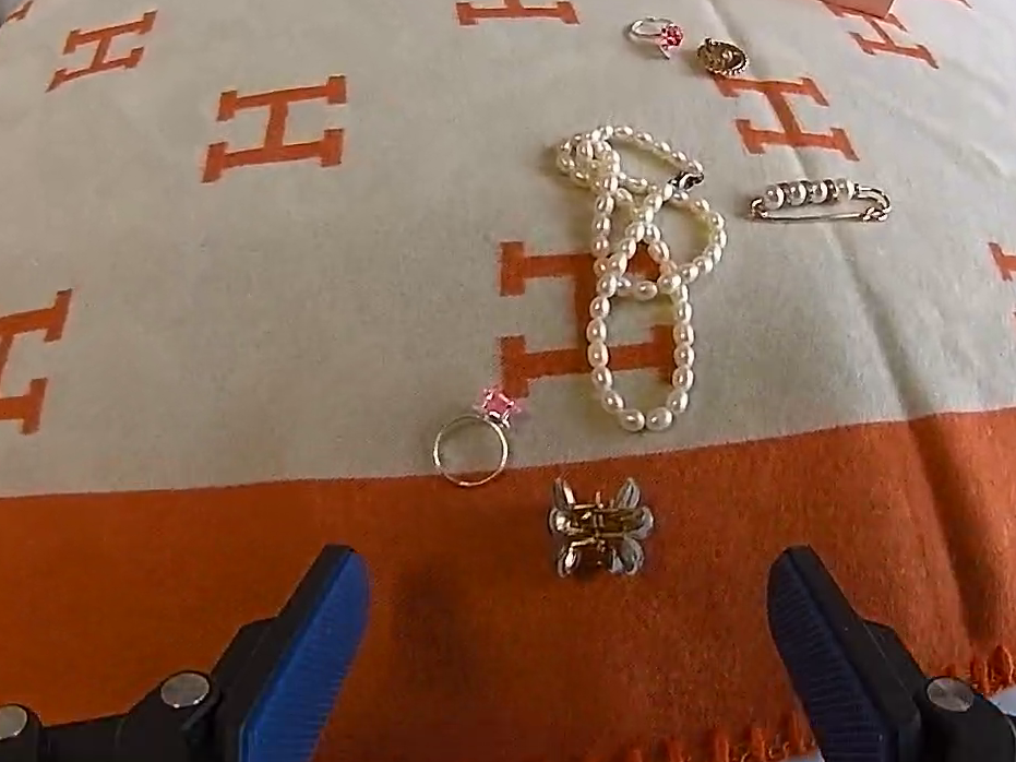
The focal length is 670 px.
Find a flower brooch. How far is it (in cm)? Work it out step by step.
Position in the image: (598, 527)
Opposite edges: (548, 527), (652, 528)
Apparent size = sqrt((652 - 548)**2 + (528 - 527)**2) = 104 px
Real size ~ 2.1 cm
Distance = focal length * real size / apparent size = 670 * 2.1 / 104 = 13.5 cm
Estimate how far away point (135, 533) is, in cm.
13.3
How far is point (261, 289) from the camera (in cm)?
16.4
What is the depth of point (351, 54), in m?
0.209
